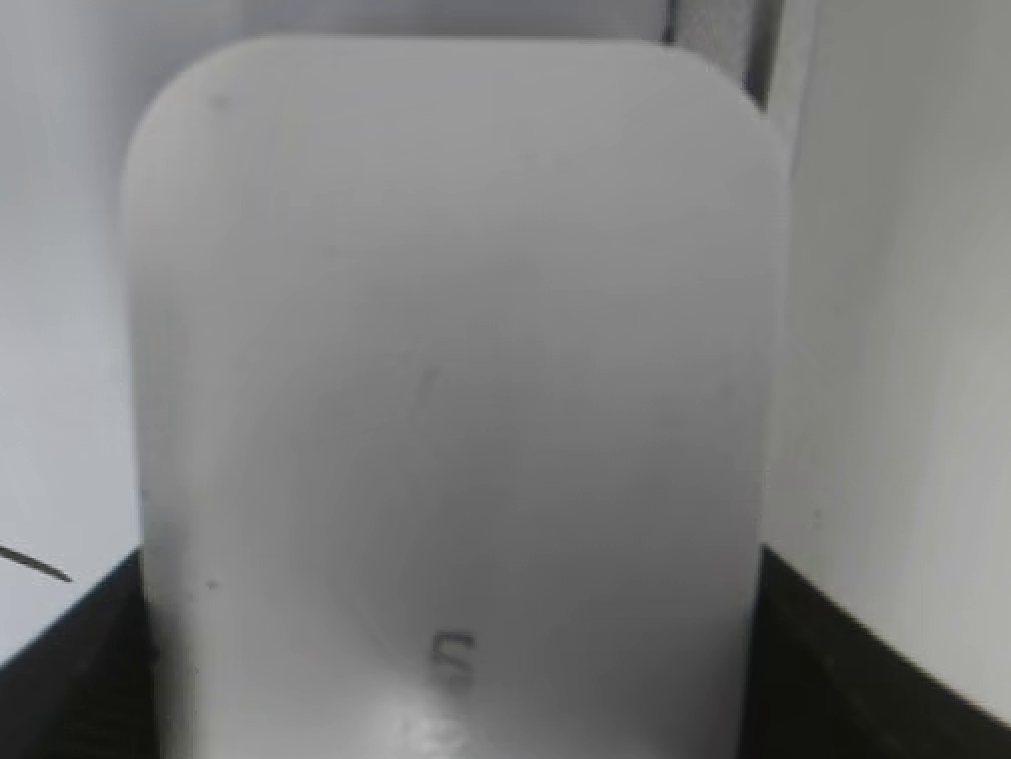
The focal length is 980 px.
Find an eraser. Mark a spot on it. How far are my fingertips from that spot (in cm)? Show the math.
Where the fingertips would meet: at (444, 595), depth ≈ 12.1 cm
Eraser: at (452, 386), depth ≈ 9.1 cm
Ahead = object depth - fingertip depth = 9.1 - 12.1 = -3.0 cm
Right of the fingertips ≈ 0.1 cm
Down from the fingertips ≈ -2.6 cm
Straight-line distance = sqrt(ahead^2 + right^2 + down^2) = sqrt((-3.0)^2 + 0.1^2 + (-2.6)^2) = 4.0 cm
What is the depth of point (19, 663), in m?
0.09
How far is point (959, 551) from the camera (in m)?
0.18
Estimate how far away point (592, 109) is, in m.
0.09
